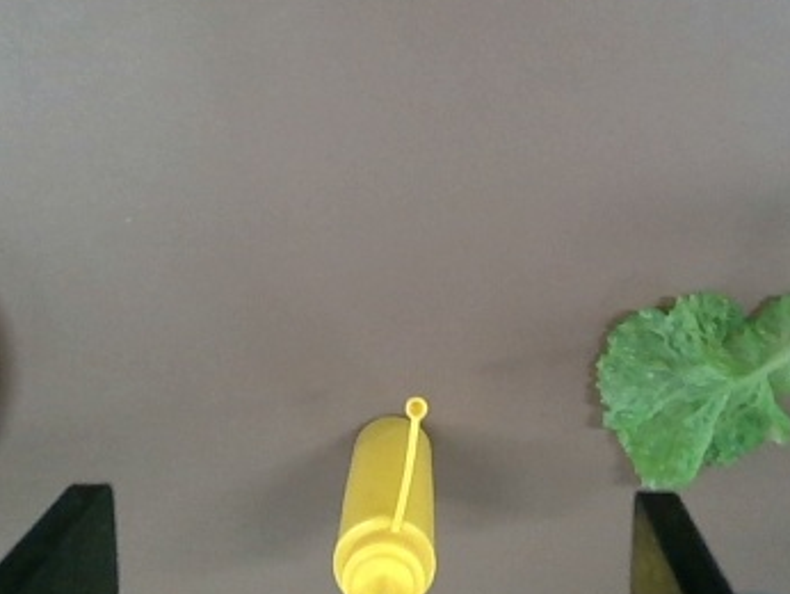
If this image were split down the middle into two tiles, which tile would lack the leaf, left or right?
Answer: left
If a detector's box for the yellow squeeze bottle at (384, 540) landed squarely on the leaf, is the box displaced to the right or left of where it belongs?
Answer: right
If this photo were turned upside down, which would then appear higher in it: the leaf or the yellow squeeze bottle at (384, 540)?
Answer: the yellow squeeze bottle
